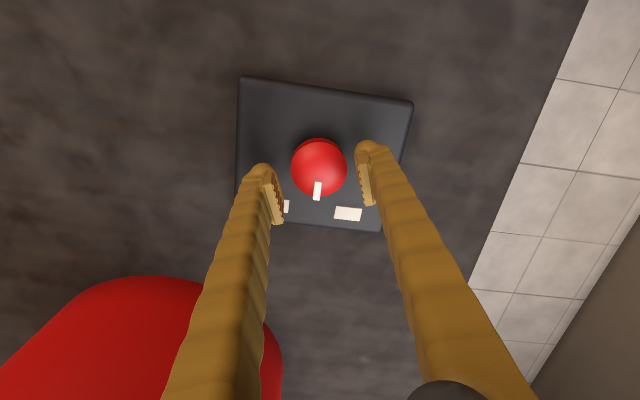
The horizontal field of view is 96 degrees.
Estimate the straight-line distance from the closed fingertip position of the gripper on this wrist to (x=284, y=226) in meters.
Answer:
0.091

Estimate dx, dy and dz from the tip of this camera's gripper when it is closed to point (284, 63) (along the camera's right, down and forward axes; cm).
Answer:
(-2.8, -9.6, 1.0)

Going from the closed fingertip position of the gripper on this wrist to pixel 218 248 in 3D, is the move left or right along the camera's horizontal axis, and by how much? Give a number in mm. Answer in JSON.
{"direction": "left", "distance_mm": 45}

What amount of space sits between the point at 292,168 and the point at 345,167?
4.4 cm

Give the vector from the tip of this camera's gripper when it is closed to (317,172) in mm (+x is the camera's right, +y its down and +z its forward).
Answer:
(-1, -5, 4)

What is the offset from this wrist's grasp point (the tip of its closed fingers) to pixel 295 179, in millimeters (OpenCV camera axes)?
(-19, 0, 12)

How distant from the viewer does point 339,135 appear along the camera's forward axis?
0.826 feet

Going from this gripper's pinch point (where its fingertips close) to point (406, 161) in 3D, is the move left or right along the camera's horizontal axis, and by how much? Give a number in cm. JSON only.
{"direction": "right", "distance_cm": 8.5}

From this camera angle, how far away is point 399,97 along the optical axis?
0.256 meters

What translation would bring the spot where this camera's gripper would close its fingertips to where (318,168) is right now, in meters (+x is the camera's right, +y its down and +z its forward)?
(0.000, -0.008, 0.003)

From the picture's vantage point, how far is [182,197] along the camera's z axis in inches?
11.32

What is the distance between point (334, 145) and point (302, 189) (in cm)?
4.6

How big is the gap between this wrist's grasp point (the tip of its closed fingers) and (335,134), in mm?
46

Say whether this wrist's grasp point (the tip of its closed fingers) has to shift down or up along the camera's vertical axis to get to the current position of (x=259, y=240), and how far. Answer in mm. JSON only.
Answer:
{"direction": "down", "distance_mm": 39}

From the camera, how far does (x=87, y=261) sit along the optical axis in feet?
1.029

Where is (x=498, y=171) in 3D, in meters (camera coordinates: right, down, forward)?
(0.176, -0.028, 0.286)

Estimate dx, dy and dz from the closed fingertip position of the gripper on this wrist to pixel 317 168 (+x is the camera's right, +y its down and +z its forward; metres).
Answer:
(-0.001, -0.008, 0.003)

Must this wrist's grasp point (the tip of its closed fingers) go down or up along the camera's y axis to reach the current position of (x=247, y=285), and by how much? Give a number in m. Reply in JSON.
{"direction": "down", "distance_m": 0.050}

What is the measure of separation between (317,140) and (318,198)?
0.158 ft

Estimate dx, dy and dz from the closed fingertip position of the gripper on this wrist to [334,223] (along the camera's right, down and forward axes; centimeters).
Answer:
(1.6, 4.1, 5.3)
